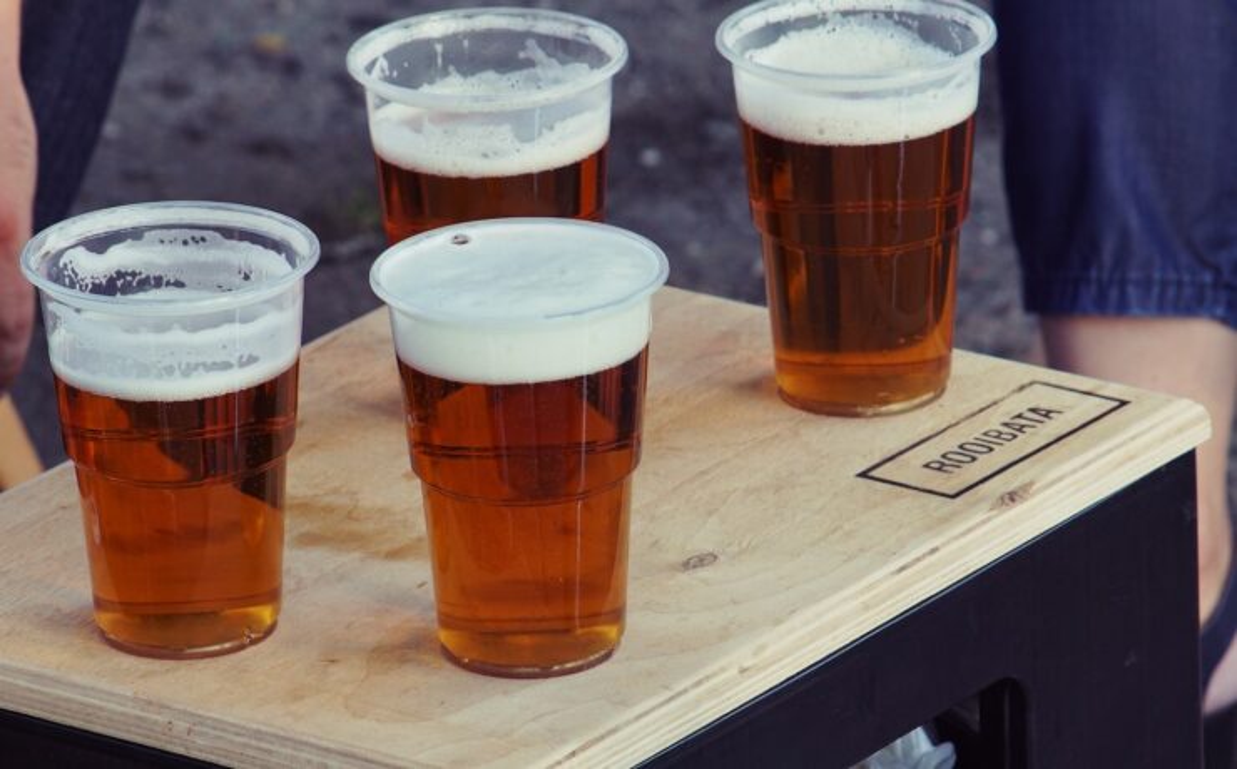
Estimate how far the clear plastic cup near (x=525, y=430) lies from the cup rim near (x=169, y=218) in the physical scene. 17.0 cm
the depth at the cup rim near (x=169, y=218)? 118.7 cm
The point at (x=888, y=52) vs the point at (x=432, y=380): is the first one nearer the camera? No
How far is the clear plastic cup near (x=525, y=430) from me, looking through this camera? 109.2 cm
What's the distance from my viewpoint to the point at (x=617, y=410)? 111.1 cm
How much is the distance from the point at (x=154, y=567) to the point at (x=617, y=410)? 16.1 cm
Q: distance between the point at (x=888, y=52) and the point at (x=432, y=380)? 28.0 cm
